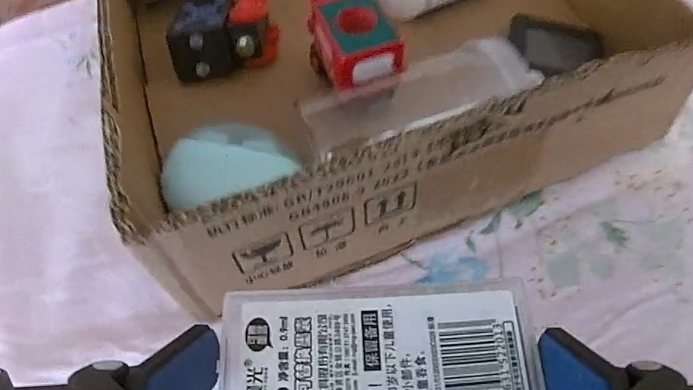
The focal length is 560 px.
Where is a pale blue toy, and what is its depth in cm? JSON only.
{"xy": [212, 163], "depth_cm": 21.7}
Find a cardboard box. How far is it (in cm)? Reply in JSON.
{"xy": [358, 207], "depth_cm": 19.2}
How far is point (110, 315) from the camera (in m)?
0.218
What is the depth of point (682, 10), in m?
0.222
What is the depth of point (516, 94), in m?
0.183
